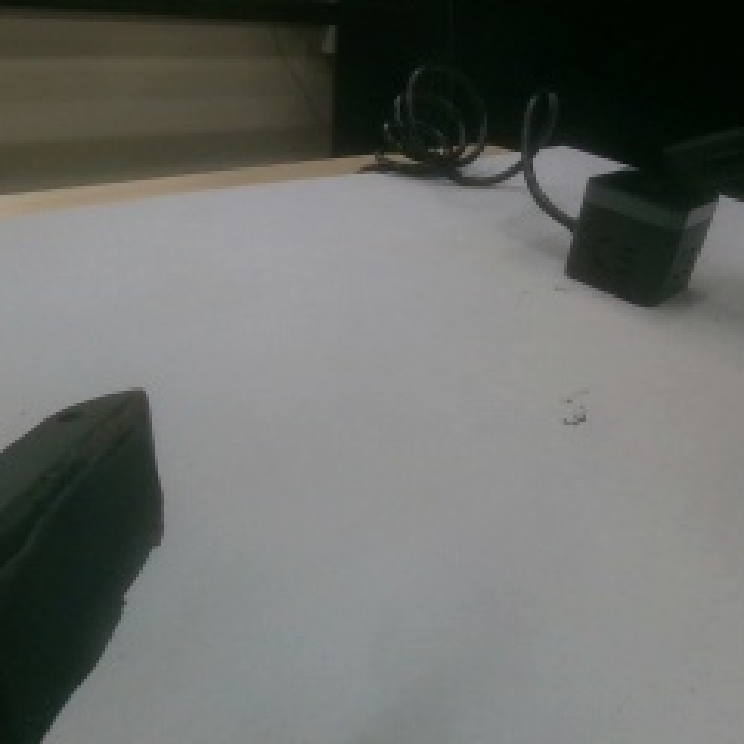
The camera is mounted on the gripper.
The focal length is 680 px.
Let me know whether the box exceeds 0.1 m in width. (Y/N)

N

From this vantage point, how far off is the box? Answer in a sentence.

The camera depth at the box is 0.355 m.

